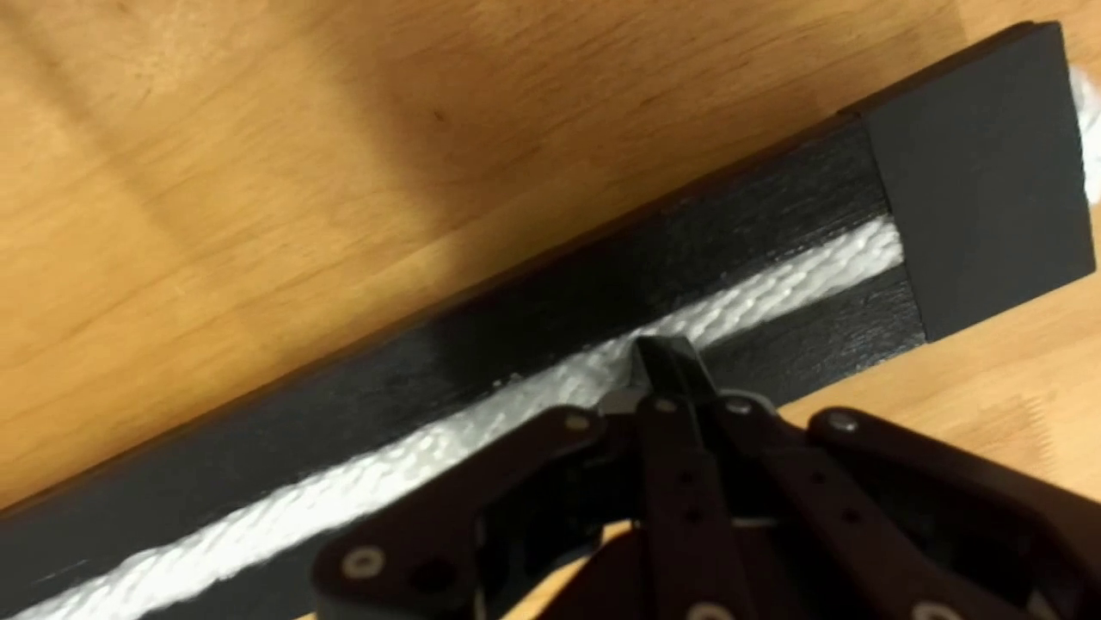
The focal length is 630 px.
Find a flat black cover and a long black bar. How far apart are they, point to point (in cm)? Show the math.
Flat black cover: at (981, 189), depth ≈ 15.4 cm
Long black bar: at (550, 319), depth ≈ 16.1 cm
Offset across the image ≈ 11.0 cm
Depth offset = 16.1 − 15.4 = 0.7 cm
Total distance = √(offset across the image² + depth offset²) = √(11.0² + 0.7²) = 11.0 cm
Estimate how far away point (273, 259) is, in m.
0.21
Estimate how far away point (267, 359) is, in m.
0.22
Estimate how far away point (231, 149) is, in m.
0.20
